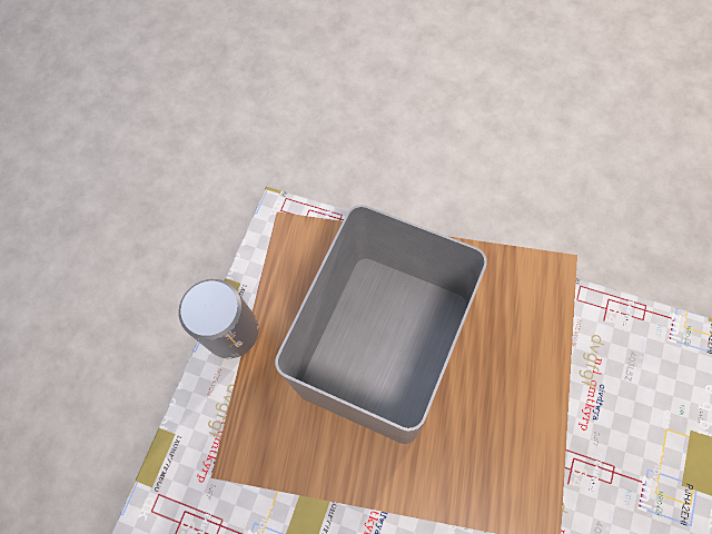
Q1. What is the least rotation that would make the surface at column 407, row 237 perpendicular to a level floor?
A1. ~0 degrees

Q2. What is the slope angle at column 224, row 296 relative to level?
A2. ~0 degrees

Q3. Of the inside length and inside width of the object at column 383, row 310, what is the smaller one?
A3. ~16 cm

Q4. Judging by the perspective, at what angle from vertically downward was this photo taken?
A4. ~21 degrees

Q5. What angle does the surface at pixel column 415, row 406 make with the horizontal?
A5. ~0 degrees

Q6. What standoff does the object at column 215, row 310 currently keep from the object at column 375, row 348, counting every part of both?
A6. ~7 cm

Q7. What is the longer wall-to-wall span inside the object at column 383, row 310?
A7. ~20 cm

